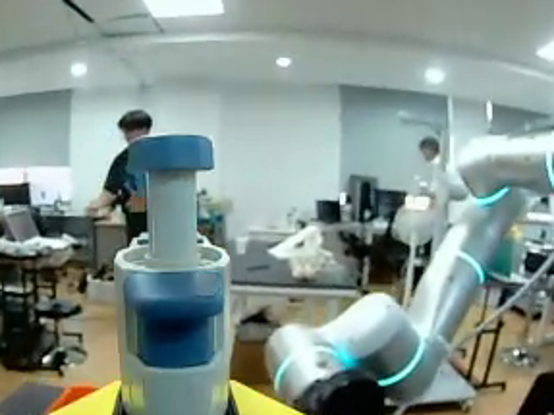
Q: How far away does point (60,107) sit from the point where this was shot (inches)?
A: Estimated at 198 inches.
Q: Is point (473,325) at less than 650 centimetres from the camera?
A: Yes.
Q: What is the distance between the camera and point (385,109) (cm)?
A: 550 centimetres from the camera.
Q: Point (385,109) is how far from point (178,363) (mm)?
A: approx 5814 millimetres
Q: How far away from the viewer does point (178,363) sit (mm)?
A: It's 80 millimetres away.
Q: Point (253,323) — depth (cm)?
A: Looks like 252 centimetres.
